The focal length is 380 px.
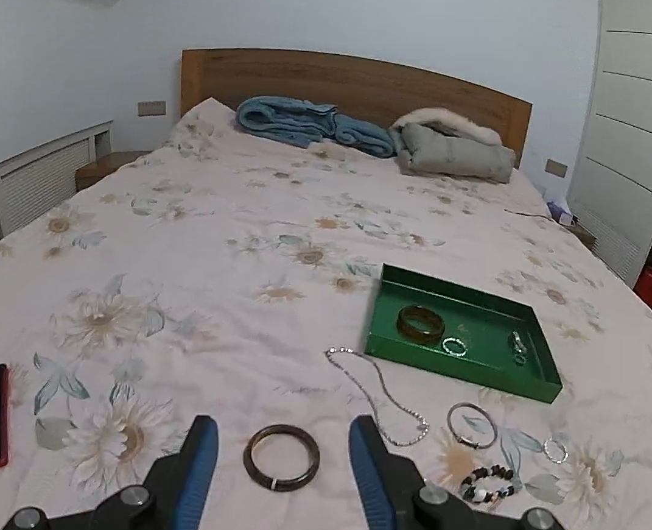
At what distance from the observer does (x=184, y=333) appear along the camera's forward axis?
0.470 metres

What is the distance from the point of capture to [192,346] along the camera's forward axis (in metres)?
0.451

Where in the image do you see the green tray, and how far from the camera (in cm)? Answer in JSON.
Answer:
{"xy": [466, 373], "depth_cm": 46.1}

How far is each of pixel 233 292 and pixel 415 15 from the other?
71.71 inches

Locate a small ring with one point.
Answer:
(454,346)

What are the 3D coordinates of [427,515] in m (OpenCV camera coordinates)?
(0.022, 0.049, 0.062)

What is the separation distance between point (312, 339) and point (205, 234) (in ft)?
1.245

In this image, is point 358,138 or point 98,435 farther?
point 358,138

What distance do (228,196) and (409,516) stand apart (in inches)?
38.89

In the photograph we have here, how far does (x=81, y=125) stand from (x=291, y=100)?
3.534 feet

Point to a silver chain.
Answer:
(378,396)

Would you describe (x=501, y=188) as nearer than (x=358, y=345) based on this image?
No

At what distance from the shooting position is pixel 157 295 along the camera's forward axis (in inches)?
21.20

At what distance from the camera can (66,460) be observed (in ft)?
0.891

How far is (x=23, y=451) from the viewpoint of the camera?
262 millimetres

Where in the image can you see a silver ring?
[556, 449]

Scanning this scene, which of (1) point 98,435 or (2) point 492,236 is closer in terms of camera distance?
(1) point 98,435

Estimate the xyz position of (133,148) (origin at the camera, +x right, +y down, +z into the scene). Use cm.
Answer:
(-108.9, -72.0, 191.3)

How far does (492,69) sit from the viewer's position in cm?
170.9

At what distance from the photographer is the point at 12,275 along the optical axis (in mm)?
492

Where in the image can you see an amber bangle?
(420,325)

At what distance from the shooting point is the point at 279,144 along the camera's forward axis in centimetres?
148.5

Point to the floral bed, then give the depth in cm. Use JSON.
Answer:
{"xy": [180, 281], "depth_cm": 58.3}
